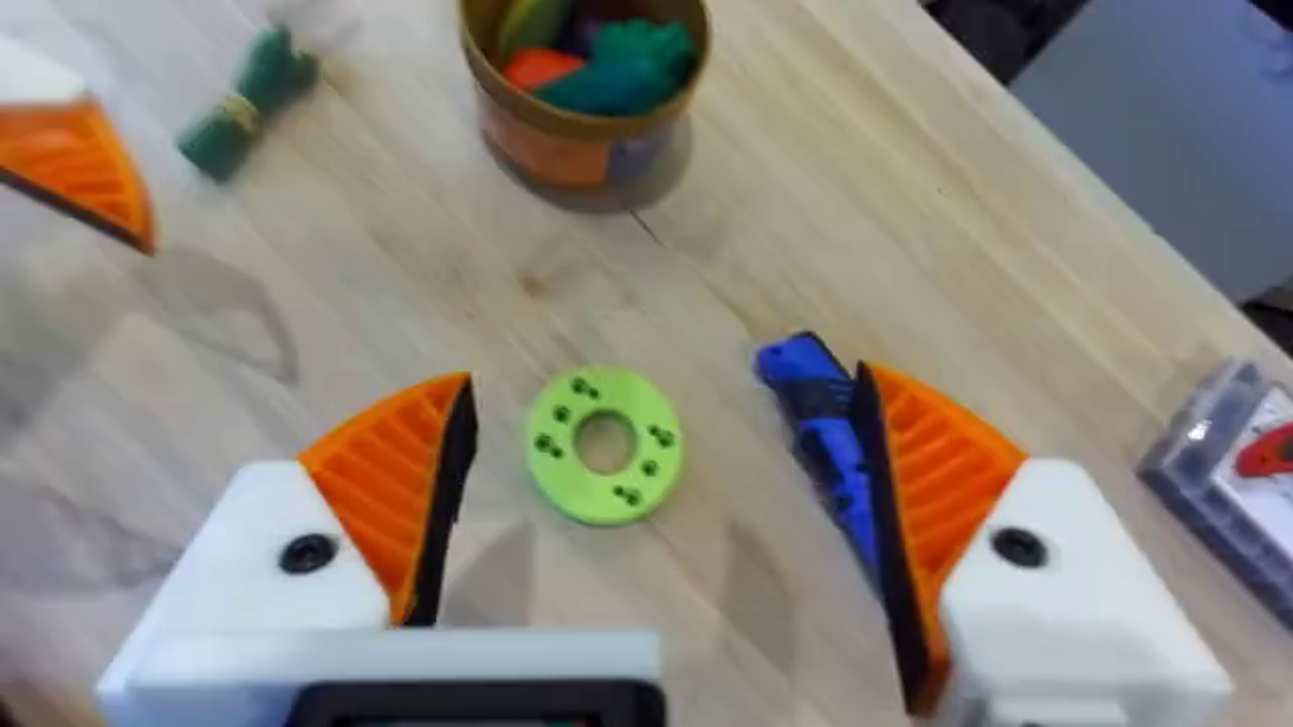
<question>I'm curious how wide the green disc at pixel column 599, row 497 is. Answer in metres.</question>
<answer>0.089</answer>
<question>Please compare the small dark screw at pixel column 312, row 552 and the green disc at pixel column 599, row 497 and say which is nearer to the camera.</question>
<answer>small dark screw</answer>
